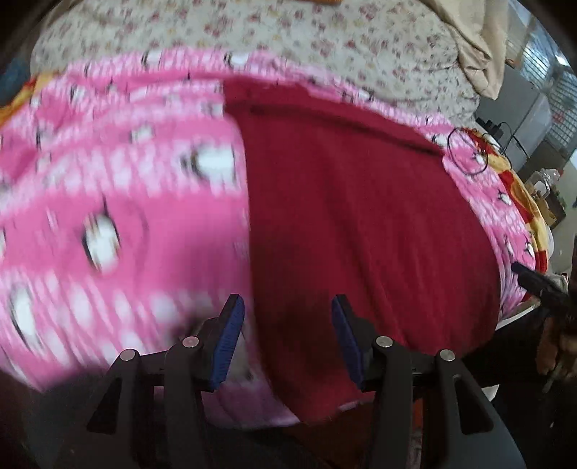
The z-distance from the camera to pixel (342, 323) is 9.3 cm.
Seen from the camera, pixel (473, 284) lies at a depth of 20.4 cm.
The camera's distance to pixel (364, 88) comes out to 43.4 cm.
